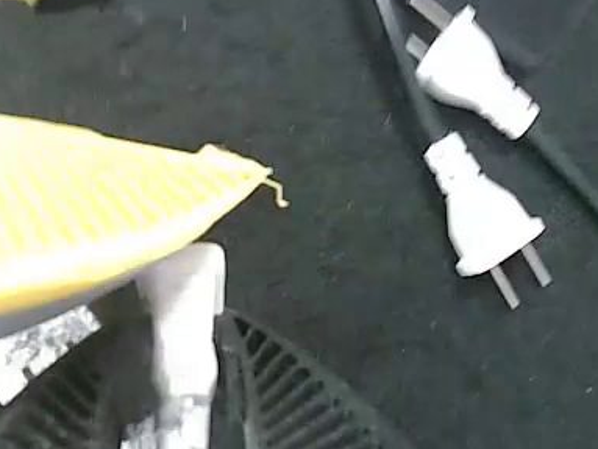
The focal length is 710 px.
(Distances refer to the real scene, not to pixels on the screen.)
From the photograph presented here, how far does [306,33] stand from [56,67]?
7.3 centimetres

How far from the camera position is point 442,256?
21.6cm

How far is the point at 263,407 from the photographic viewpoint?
0.334ft

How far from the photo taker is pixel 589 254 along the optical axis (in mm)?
230

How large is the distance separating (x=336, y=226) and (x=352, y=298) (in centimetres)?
2.1

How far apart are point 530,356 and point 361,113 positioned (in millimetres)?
88

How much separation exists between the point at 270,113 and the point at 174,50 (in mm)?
33

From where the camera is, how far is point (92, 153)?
0.084m

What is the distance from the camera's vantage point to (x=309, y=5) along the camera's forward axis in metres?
0.214

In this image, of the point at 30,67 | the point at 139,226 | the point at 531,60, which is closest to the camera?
the point at 139,226

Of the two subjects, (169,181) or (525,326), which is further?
(525,326)

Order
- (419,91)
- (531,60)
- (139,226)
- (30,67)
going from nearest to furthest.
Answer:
(139,226), (30,67), (419,91), (531,60)

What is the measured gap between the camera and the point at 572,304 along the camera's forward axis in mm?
225

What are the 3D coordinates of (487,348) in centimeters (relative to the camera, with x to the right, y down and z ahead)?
(5.5, 3.7, 21.5)

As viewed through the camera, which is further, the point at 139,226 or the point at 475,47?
the point at 475,47

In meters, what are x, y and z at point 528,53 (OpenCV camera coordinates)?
(0.072, -0.054, 0.232)

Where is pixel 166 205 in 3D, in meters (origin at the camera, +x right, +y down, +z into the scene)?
(-0.017, -0.003, 0.091)

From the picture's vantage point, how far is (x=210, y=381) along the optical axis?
11.0cm

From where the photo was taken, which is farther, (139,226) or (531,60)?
(531,60)

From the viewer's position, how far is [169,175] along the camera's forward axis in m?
0.095

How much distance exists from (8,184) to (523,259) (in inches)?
7.12

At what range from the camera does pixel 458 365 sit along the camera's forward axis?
0.212 metres

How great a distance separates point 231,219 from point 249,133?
0.084 feet
